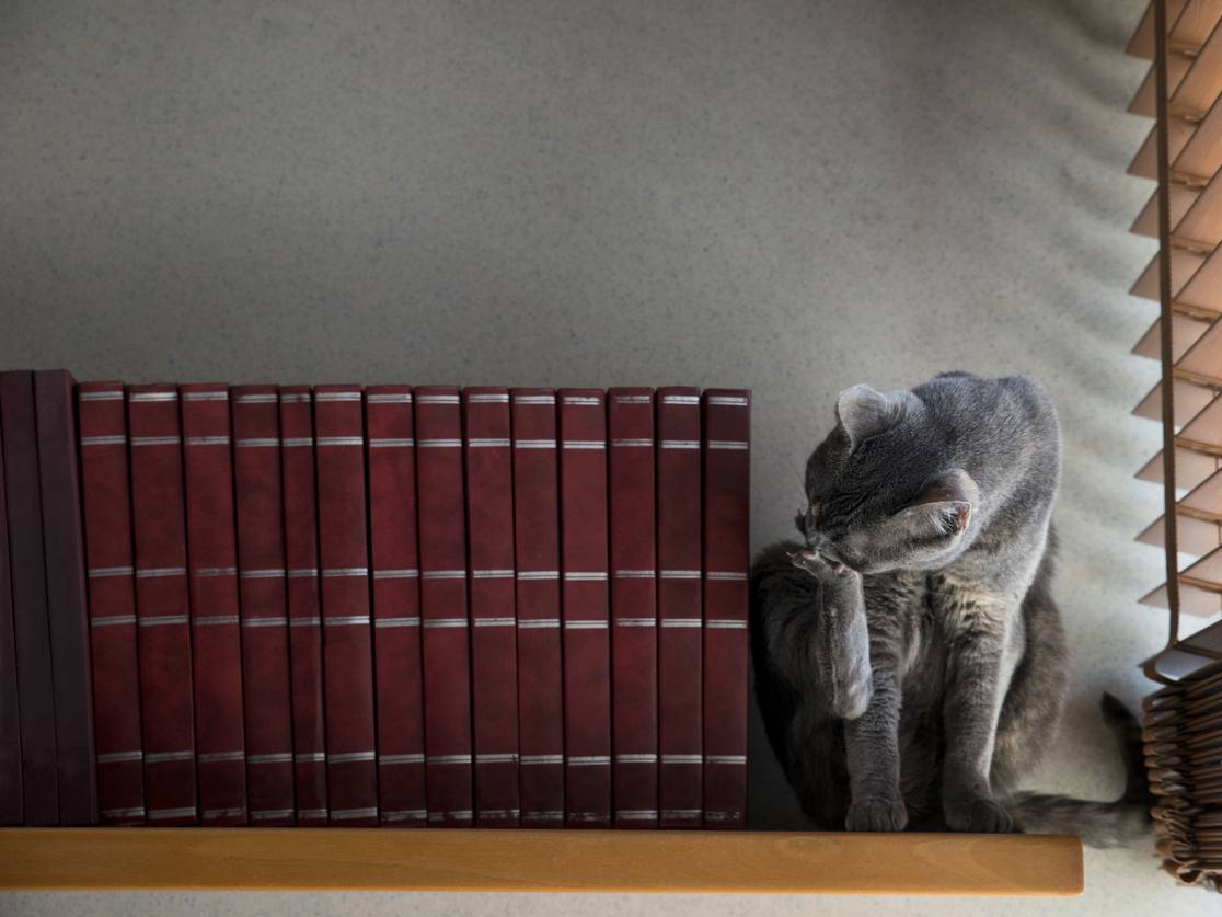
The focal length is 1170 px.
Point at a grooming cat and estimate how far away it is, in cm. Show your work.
Pixel: (927, 620)
Edge pixels: (914, 389), (944, 826)
Apparent size = √((944 − 914)² + (826 − 389)²) = 438 px
True size ≈ 31.0 cm
Distance from the camera = focal length × true size ÷ apparent size = 1170 × 31.0 ÷ 438 = 82.8 cm
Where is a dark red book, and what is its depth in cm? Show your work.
Pixel: (66, 597)
Edge pixels: (54, 370), (79, 824)
Apparent size = √((79 − 54)² + (824 − 370)²) = 455 px
True size ≈ 30.0 cm
Distance from the camera = focal length × true size ÷ apparent size = 1170 × 30.0 ÷ 455 = 77.1 cm
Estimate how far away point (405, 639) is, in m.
0.794
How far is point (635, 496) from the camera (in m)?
0.804
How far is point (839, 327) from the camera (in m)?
1.002
